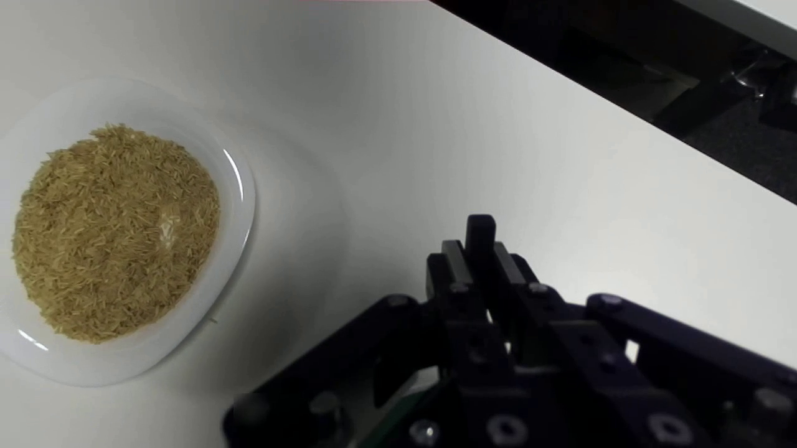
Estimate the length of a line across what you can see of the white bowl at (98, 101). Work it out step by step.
True size ≈ 22.4 cm
Opposite edges: (127, 80), (127, 378)
Size in pixels = 378 − 80 = 298 px
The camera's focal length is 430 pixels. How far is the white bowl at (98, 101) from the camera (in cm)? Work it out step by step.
Distance = focal length × true size ÷ size in pixels = 430 × 22.4 ÷ 298 = 32.3 cm
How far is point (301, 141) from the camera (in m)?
0.350
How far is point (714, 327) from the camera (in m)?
0.306
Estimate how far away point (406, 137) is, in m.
0.346
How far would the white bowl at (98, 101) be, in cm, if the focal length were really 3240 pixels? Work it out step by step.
Distance = focal length × true size ÷ size in pixels = 3240 × 22.4 ÷ 298 = 243.5 cm
